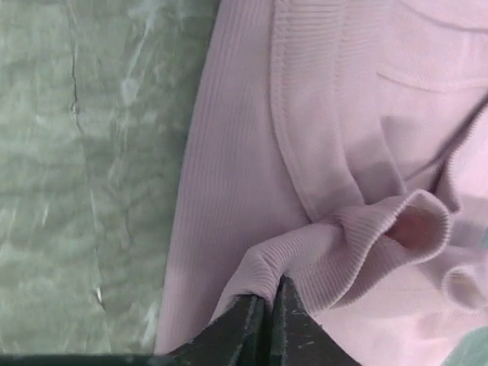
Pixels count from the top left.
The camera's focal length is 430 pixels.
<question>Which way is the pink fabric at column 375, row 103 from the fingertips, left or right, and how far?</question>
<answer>right 0.038 meters</answer>
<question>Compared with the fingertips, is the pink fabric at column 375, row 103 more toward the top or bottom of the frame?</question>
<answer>top</answer>
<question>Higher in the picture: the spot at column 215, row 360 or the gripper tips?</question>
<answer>the gripper tips</answer>
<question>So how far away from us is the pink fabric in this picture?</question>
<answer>0.166 meters</answer>
